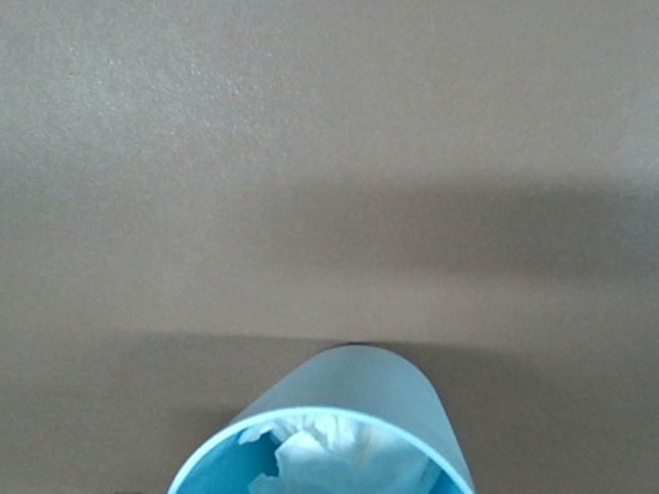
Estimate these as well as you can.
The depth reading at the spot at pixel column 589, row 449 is 8.4 inches.
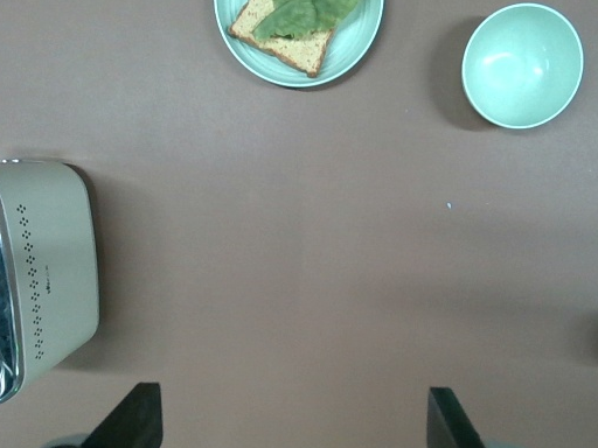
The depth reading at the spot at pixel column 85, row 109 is 23.6 inches.
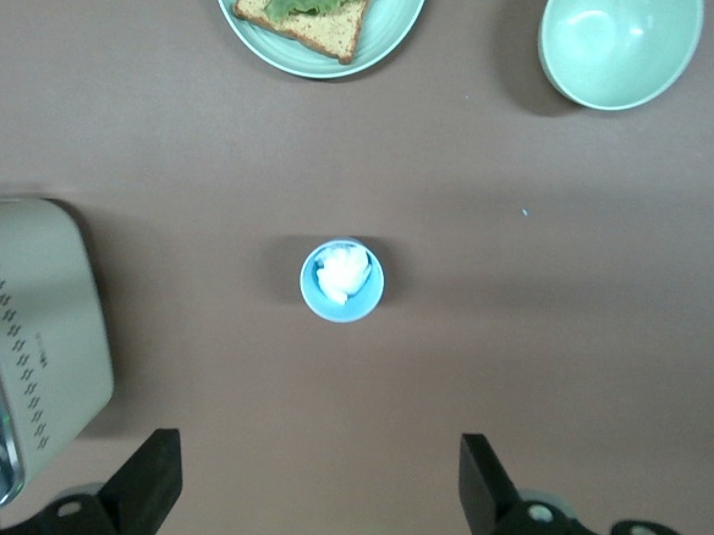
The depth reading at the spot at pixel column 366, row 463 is 22.6 inches.
